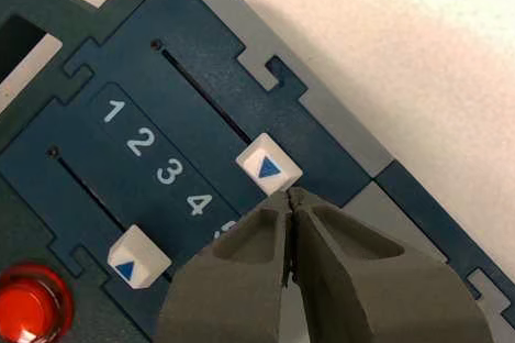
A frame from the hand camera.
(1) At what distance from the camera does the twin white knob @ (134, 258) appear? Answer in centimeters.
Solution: 15.4
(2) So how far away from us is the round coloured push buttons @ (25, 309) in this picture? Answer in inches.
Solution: 6.5
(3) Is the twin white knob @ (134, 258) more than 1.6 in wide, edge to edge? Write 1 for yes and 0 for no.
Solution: 0
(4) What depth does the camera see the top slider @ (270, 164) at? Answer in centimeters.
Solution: 15.4
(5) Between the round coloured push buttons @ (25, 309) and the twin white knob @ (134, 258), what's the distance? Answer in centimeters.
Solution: 5.0
